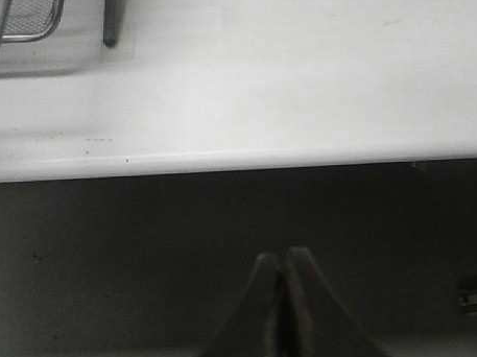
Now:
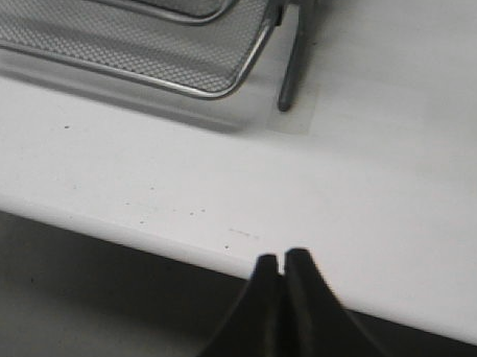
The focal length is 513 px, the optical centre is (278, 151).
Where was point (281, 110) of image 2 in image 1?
[108, 45]
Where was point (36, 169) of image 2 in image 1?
out of view
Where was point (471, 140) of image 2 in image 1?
[259, 30]
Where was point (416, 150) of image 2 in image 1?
[221, 47]
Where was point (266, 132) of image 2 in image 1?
[101, 65]
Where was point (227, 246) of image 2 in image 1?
[86, 152]
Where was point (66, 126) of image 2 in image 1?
out of view
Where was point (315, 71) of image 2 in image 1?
[131, 14]
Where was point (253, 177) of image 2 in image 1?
[97, 99]
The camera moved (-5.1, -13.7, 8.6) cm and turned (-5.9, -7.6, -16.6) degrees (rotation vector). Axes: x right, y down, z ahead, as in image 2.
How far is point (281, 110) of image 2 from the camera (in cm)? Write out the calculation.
In image 1: (108, 45)
Lens distortion: small
With the camera's turn undone = (108, 45) rotated by (5.9, 7.6, 16.6) degrees = (220, -42)
Parallax in y = -42 − 110 = -152 px
Pixels from centre = -42 − 151 = -193 px
Depth = (focal length × move down − pixels from centre × move ahead) ÷ parallax = (513 × (-13.7) − (-193) × 8.6) ÷ (-152) = (-7028.1 − (-1659.8)) ÷ (-152) = -5368.3 ÷ (-152) = 35.3 cm
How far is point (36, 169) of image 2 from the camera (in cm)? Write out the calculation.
In image 1: out of view, so can't triangulate
Depth ≈ 35.0 cm
